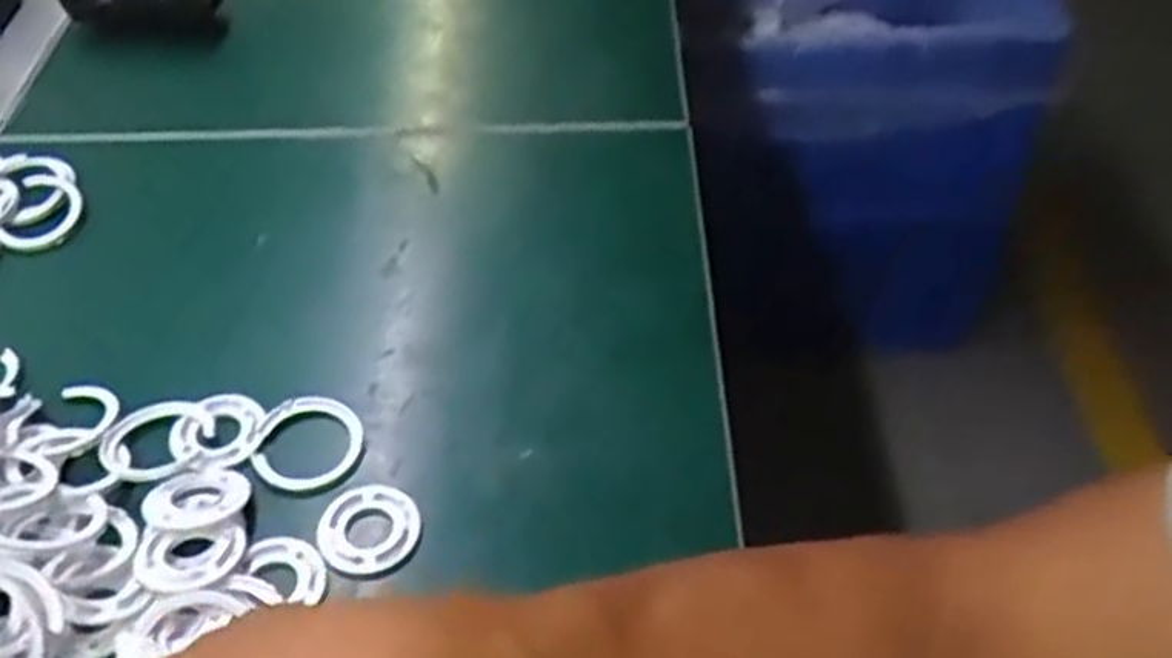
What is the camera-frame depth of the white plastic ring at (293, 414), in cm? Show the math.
Opposite edges: (254, 441), (364, 441)
Physical span across the line of sight: about 5.2 cm
Apparent span = 364 - 254 = 110 px
Focal length: about 1040 px
Depth = focal length * physical span / apparent span = 1040 * 5.2 / 110 = 49.2 cm
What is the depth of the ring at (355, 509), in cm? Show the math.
Opposite edges: (316, 530), (421, 530)
Physical span across the line of sight: about 4.7 cm
Apparent span = 421 - 316 = 105 px
Depth = focal length * physical span / apparent span = 1040 * 4.7 / 105 = 46.6 cm
